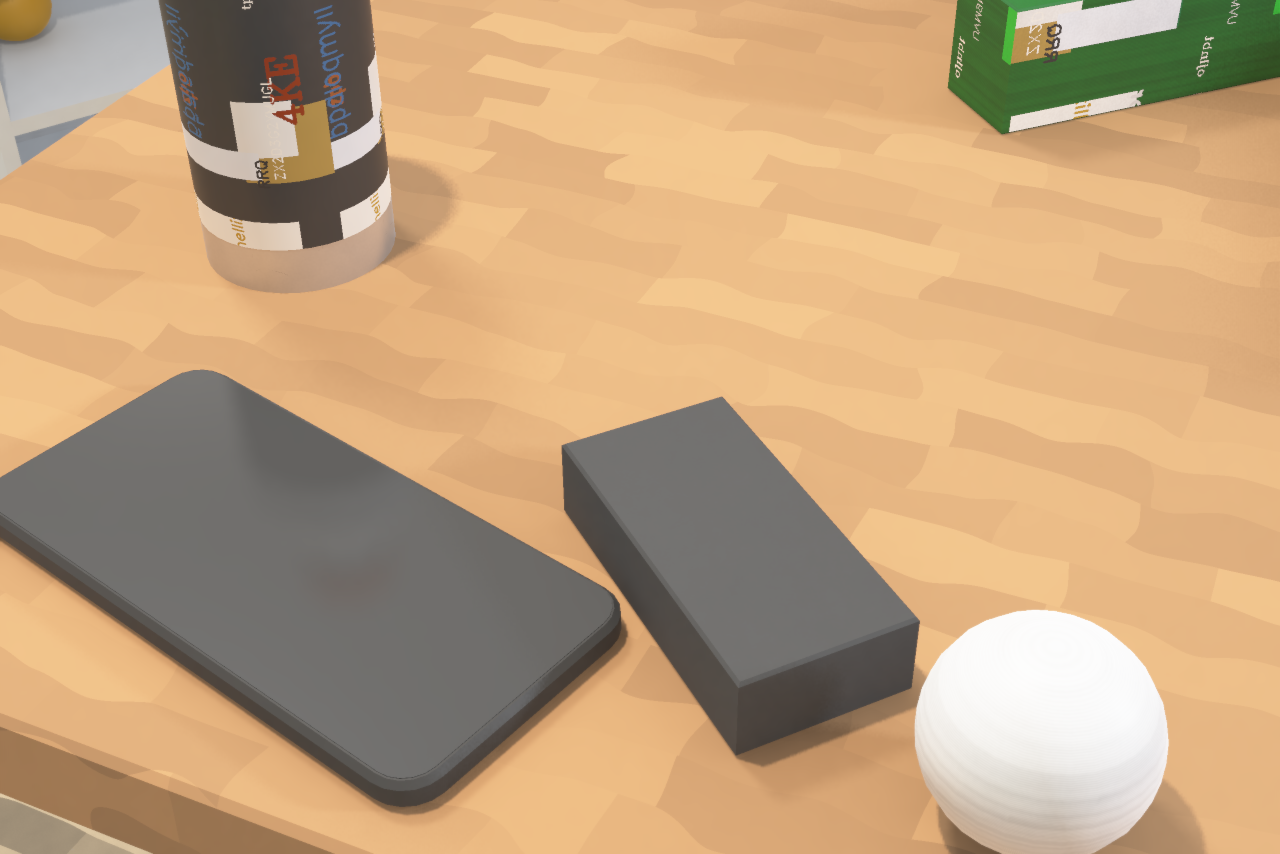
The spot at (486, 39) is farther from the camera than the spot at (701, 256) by 12 centimetres.
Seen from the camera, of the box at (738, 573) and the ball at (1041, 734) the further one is the box.
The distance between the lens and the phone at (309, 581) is 41 centimetres.
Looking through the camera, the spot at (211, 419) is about 45 centimetres away.
